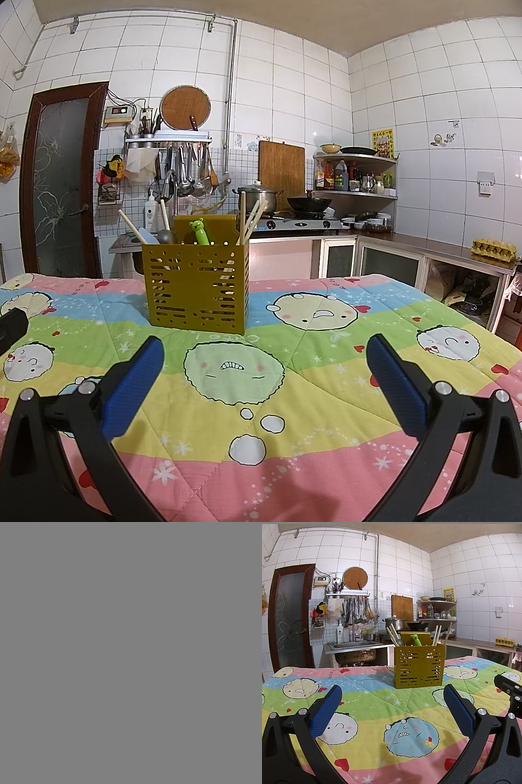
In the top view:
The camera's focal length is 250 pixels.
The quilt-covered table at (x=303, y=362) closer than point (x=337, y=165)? yes
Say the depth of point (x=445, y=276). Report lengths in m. 1.20
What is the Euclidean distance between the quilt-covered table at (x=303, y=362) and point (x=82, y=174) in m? 1.77
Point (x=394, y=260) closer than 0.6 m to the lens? no
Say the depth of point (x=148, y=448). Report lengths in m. 0.14
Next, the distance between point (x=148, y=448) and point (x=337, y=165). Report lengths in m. 2.26
